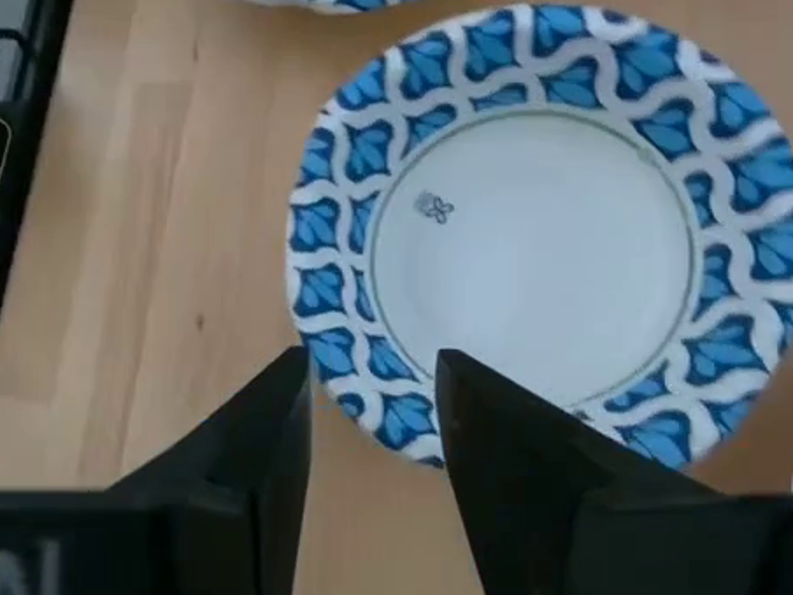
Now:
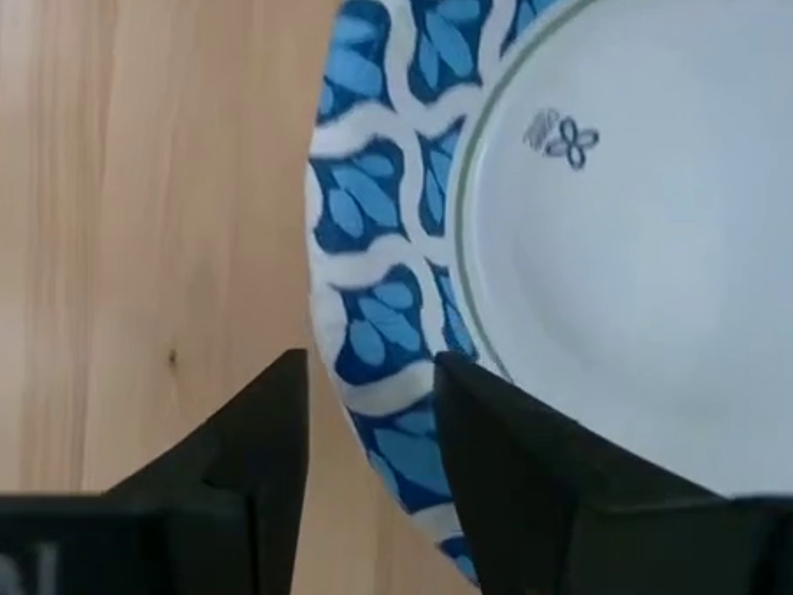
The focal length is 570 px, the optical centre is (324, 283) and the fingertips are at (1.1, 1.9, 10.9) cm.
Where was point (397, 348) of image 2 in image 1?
[326, 302]
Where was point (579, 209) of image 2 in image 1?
[440, 246]
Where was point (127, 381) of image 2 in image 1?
[170, 335]
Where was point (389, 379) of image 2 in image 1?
[319, 315]
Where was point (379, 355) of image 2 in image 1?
[315, 303]
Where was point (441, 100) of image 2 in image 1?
[364, 181]
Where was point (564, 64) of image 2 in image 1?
[438, 167]
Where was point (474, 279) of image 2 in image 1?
[378, 279]
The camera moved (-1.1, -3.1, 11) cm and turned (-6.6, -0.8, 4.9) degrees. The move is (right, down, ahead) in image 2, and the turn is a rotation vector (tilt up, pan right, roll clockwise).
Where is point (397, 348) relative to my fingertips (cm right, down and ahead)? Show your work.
In image 1: (326, 302)
Lens distortion: small
Corrected for the turn = (326, 302) rotated by (6.6, 0.8, -4.9) degrees = (333, 236)
Disparity in y = 236 - 348 = -112 px
Pixels from centre = 236 - 283 = -47 px
Depth = (focal length · move down - pixels from centre · move ahead) / disparity = (570 · (-3.1) - (-47) · 11) / (-112) = (-1767 - (-517)) / (-112) = -1250 / (-112) = 11.2 cm
Right of the camera = (x - centre x) · depth / focal length = (397 - 324) · 11.2 / 570 = 1.4 cm
Down from the camera = (y - centre y) · depth / focal length = (348 - 283) · 11.2 / 570 = 1.3 cm
From the fingertips = (right, down, depth) - fingertips = (1.4, 1.3, 11.2) - (1.1, 1.9, 10.9) = (0.3, -0.6, 0.3) cm
Between the fingers? yes
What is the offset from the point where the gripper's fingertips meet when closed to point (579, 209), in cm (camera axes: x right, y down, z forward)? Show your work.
In image 1: (440, 246)
Lens distortion: small
Corrected for the turn = (440, 246) rotated by (6.6, 0.8, -4.9) degrees = (444, 169)
Disparity in x = 444 - 579 = -135 px
Pixels from centre = 444 - 324 = 120 px
Depth = (focal length · move right - pixels from centre · move ahead) / disparity = (570 · (-1.1) - 120 · 11) / (-135) = (-627 - 1320) / (-135) = -1947 / (-135) = 14.4 cm
Right of the camera = (x - centre x) · depth / focal length = (579 - 324) · 14.4 / 570 = 6.4 cm
Down from the camera = (y - centre y) · depth / focal length = (209 - 283) · 14.4 / 570 = -1.9 cm
From the fingertips = (right, down, depth) - fingertips = (6.4, -1.9, 14.4) - (1.1, 1.9, 10.9) = (5.3, -3.8, 3.5) cm
Between the fingers? no
